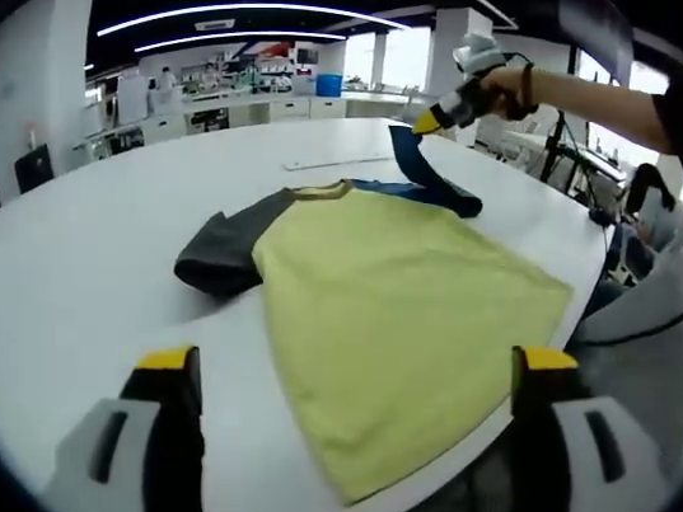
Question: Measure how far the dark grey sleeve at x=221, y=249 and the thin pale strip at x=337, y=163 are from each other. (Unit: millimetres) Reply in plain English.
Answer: In the real scene, the dark grey sleeve at x=221, y=249 and the thin pale strip at x=337, y=163 are separated by 417 mm, point to point.

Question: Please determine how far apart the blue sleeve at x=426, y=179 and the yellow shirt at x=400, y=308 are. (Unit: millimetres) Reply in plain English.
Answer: The segment joining the blue sleeve at x=426, y=179 and the yellow shirt at x=400, y=308 has a length of 273 mm.

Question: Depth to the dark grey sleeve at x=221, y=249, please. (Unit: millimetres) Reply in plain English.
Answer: The camera depth at the dark grey sleeve at x=221, y=249 is 286 mm.

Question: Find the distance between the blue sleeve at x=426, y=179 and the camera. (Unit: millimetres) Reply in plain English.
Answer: The z-distance from the camera to the blue sleeve at x=426, y=179 is 444 mm.

